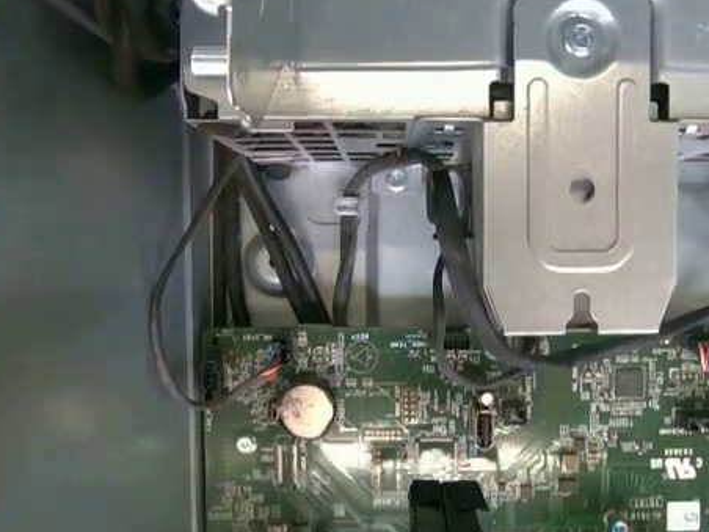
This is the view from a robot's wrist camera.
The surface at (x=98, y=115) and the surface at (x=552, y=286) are 12.3 cm apart.
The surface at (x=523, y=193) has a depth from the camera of 15.0 cm.
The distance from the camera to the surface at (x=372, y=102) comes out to 15.3 cm.
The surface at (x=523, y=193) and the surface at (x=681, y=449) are 14.8 cm apart.
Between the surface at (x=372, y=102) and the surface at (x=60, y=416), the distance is 10.3 cm.
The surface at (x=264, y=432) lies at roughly 24.1 cm from the camera.
